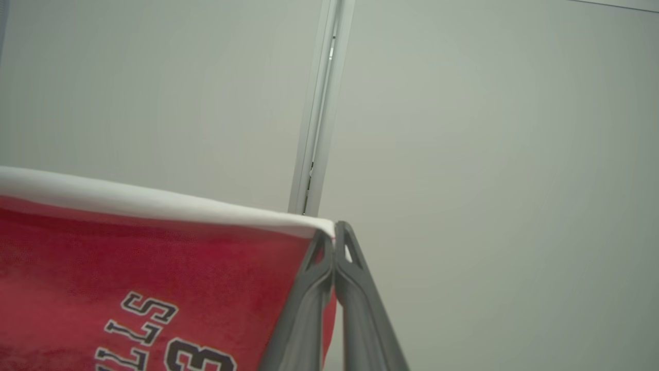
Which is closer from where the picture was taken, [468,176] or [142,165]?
[468,176]

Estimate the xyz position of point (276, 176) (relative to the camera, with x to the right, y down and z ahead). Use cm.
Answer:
(-12.6, -7.0, 60.7)

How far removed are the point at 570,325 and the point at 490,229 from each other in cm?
26.1

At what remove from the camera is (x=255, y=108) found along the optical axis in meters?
0.610

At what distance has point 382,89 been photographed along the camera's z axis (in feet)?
1.853

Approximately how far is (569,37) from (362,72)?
43.7cm

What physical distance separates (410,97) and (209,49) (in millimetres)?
503

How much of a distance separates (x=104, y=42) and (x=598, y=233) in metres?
1.277

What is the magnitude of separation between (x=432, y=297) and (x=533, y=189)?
0.310 meters

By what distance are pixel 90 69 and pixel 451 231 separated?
3.361 ft

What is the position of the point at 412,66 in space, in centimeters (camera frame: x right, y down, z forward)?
(18.3, -30.6, 55.4)

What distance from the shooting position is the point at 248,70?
0.609 meters

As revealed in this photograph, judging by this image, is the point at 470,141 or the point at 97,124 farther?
the point at 97,124

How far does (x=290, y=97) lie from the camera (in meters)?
0.597

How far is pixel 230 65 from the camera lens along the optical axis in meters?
0.616

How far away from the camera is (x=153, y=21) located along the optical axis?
0.640 m

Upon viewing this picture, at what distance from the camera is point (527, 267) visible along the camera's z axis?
52.3 centimetres

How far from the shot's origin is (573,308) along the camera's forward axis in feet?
1.666

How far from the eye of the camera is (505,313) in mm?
531

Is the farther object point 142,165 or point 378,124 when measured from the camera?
point 142,165

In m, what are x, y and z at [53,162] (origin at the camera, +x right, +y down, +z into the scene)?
(-0.789, -0.125, 0.693)
